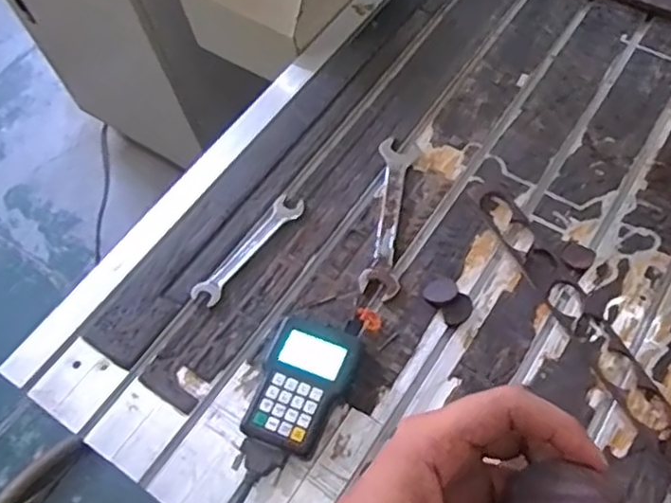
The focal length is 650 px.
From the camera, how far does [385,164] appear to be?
0.93m

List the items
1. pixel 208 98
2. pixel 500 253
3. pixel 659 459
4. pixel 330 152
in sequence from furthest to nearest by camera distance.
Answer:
pixel 208 98 → pixel 330 152 → pixel 500 253 → pixel 659 459

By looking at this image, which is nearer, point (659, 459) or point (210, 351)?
point (659, 459)

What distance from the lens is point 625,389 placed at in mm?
739

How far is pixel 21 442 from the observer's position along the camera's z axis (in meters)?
1.60

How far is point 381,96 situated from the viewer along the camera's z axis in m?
0.99

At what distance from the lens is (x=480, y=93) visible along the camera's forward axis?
3.186ft

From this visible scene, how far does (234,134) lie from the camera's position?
0.99 meters

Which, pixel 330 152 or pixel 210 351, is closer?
pixel 210 351

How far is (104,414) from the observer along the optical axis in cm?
81.2

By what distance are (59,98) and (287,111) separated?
1.40 meters

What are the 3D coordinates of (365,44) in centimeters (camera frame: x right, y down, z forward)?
(5.2, -34.3, 104.7)

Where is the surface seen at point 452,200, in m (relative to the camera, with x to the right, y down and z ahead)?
(0.166, -0.073, 0.891)

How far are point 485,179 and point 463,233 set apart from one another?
0.09 metres

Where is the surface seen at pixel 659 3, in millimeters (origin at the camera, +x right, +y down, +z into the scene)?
(536, -411, 1007)

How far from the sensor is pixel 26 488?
1.52 metres

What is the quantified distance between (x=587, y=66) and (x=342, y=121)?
395 mm

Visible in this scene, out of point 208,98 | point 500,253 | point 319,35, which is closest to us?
point 500,253

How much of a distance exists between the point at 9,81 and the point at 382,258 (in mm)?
1816

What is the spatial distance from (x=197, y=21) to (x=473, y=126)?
540mm

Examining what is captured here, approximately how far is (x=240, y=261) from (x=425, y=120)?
34.5cm

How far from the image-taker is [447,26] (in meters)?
1.04

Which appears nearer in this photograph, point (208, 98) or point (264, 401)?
point (264, 401)
